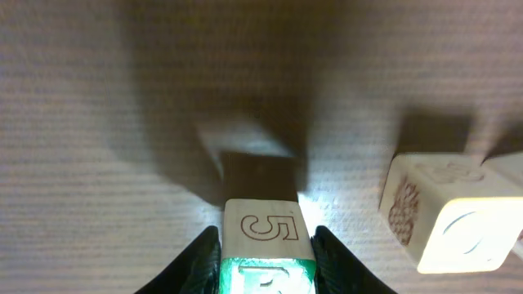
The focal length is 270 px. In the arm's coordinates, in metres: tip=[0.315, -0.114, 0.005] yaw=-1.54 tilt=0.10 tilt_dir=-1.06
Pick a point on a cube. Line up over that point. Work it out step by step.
Cube: pixel (267, 254)
Where the gripper would land: (261, 241)
Offset right in the picture ≈ 0.001 m
Offset up in the picture ≈ 0.008 m, after correcting for the viewing angle (in raw pixels, the point is below the landing spot)
Picture right, in the arm's axes = (cos(yaw), sin(yaw)) = (cos(-1.54), sin(-1.54)) = (0.031, -1.000)
Picture up, in the arm's axes = (-sin(yaw), cos(yaw)) = (1.000, 0.031)
Move = offset right × picture right + offset up × picture up = 0.001 × (0.031, -1.000) + 0.008 × (1.000, 0.031) = (0.008, -0.001) m
Goal = tip + move = (0.315, -0.114) + (0.008, -0.001) = (0.323, -0.115) m
Length of the move = √(0.008² + (-0.001)²) = 0.008 m
Lined up already (within 0.02 m)? 0.008 < 0.02, so yes
